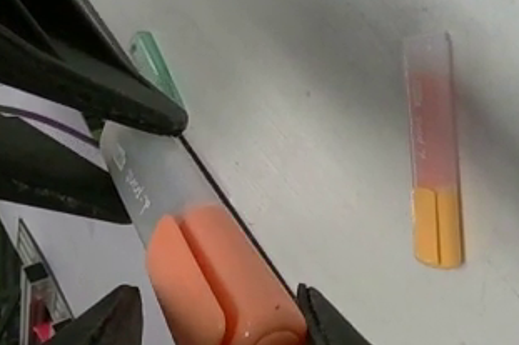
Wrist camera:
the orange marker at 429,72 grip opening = 2 centimetres
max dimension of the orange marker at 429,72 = 12 centimetres
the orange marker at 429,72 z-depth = 32 centimetres
